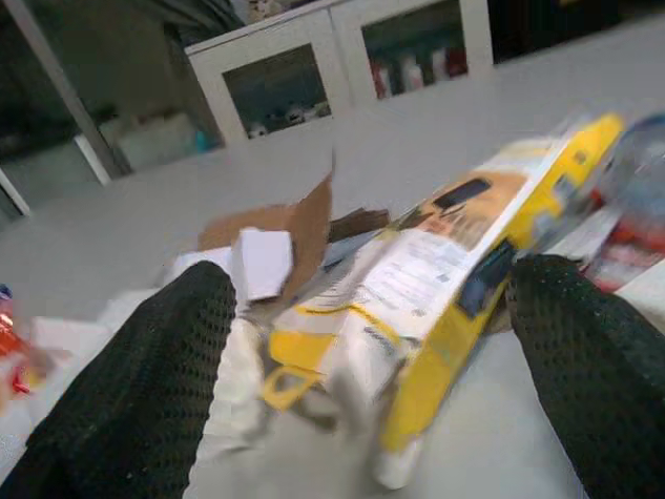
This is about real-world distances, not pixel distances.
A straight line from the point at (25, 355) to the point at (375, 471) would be 27.3 centimeters long.
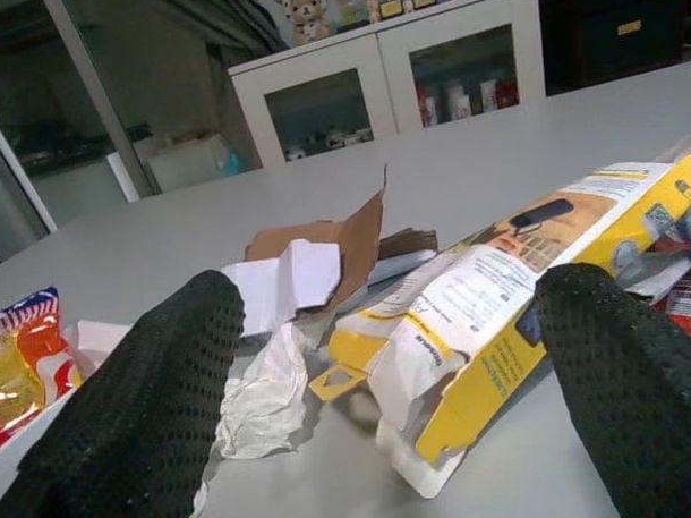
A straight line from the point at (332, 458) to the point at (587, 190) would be 18.7 centimeters long.
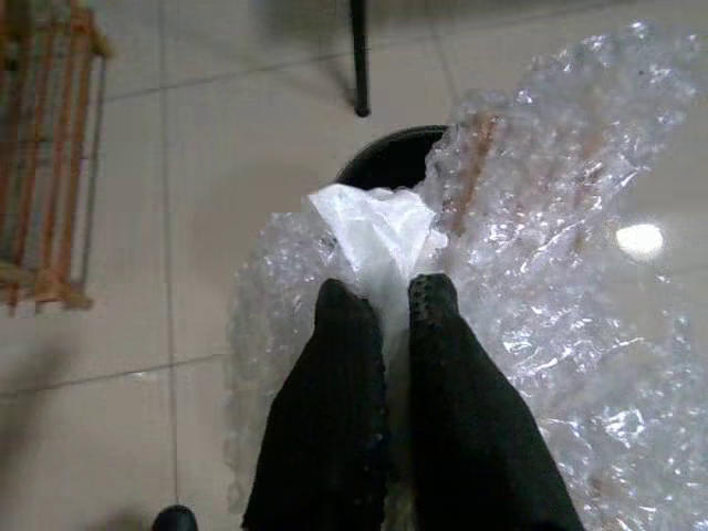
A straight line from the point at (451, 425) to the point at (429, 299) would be 2.7 centimeters long.
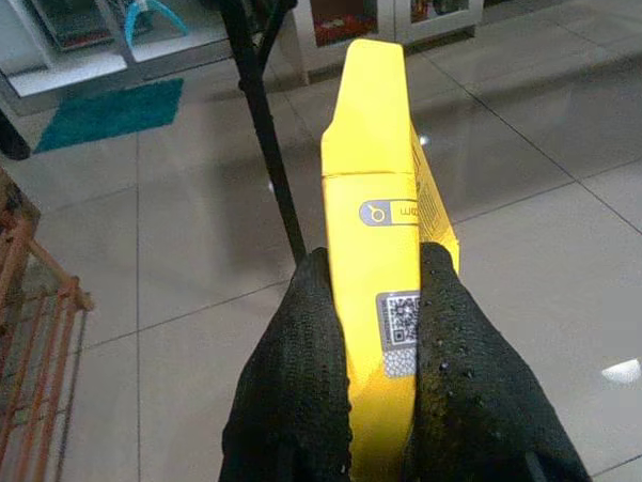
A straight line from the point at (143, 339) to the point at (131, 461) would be 25.2 centimeters long.
